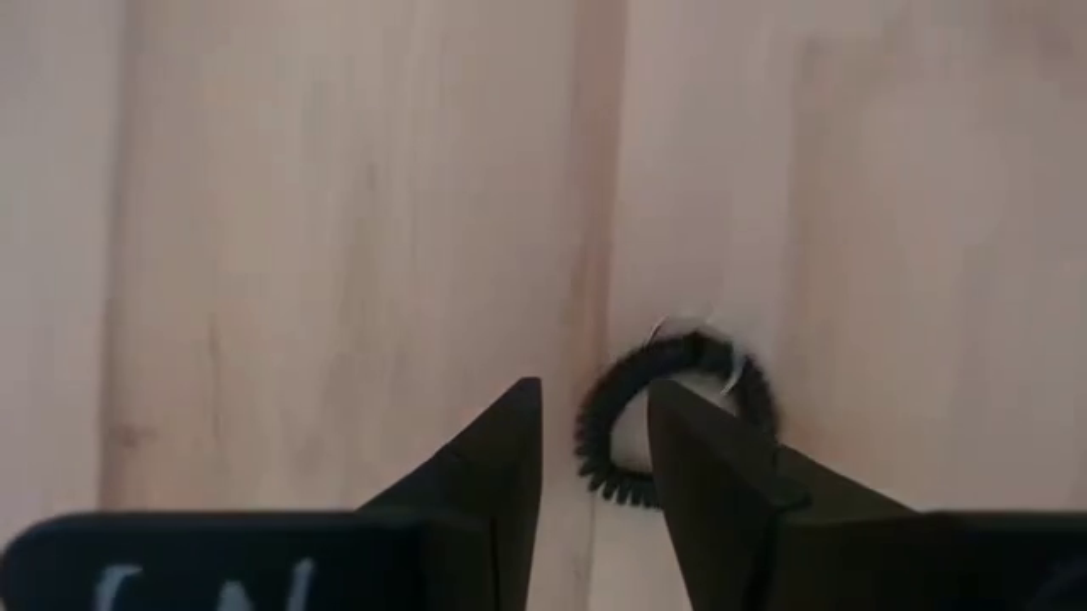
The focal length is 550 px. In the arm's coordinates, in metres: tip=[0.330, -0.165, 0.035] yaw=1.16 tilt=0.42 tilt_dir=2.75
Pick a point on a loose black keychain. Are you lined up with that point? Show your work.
Loose black keychain: at (605, 411)
Spot straight below the gripper: (587, 391)
Offset right in the picture ≈ 0.005 m
Offset up in the picture ≈ -0.006 m
Picture right, in the arm's axes = (cos(yaw), sin(yaw)) = (cos(1.16), sin(1.16)) = (0.399, 0.917)
Picture up, in the arm's axes = (-sin(yaw), cos(yaw)) = (-0.917, 0.399)
Move = offset right × picture right + offset up × picture up = 0.005 × (0.399, 0.917) + (-0.006) × (-0.917, 0.399) = (0.007, 0.002) m
New position = tip + move = (0.330, -0.165) + (0.007, 0.002) = (0.337, -0.163) m
Distance to move = √(0.007² + 0.002²) = 0.007 m
Lined up (within 0.02 m)? 0.007 < 0.02, so yes
